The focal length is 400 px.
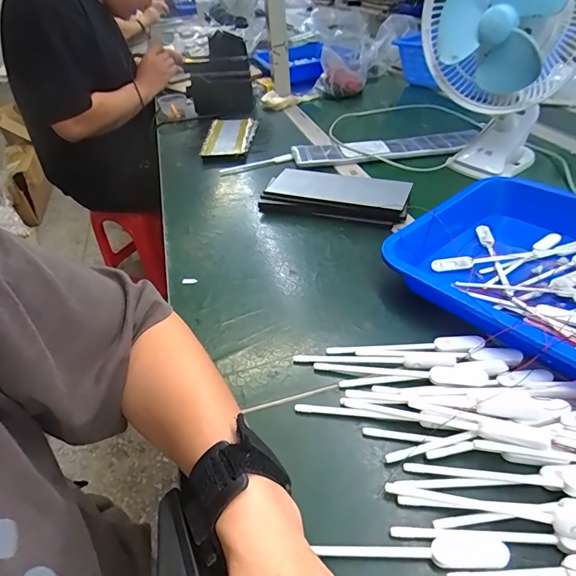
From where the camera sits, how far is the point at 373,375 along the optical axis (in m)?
0.353

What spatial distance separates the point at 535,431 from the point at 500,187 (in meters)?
0.364

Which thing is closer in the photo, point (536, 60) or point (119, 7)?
point (536, 60)

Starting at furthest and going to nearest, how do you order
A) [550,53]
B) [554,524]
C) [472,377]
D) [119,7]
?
[119,7], [550,53], [472,377], [554,524]

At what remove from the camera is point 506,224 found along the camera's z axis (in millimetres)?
536

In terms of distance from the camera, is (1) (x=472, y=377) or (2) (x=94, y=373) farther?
(1) (x=472, y=377)

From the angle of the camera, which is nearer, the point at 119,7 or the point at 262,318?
the point at 262,318

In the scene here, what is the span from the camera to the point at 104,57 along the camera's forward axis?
101.8 centimetres

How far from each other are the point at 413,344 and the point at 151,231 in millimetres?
1114

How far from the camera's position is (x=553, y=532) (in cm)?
25.0

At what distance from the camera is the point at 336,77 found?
38.04 inches

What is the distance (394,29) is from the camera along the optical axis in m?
1.051

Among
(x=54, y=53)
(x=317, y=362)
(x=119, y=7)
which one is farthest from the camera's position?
(x=119, y=7)

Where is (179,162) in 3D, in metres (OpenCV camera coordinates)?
(-0.201, -0.232, 0.741)

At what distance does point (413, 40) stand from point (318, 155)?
0.443 meters

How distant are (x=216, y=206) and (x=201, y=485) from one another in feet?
1.564

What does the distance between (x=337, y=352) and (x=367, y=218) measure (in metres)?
0.237

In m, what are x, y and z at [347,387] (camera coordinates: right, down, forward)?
(0.052, 0.087, 0.349)

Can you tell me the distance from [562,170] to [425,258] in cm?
33.7

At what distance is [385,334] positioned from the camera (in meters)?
0.396

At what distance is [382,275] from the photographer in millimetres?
470

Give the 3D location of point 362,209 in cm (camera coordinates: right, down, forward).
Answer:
(10.1, -10.7, 54.0)
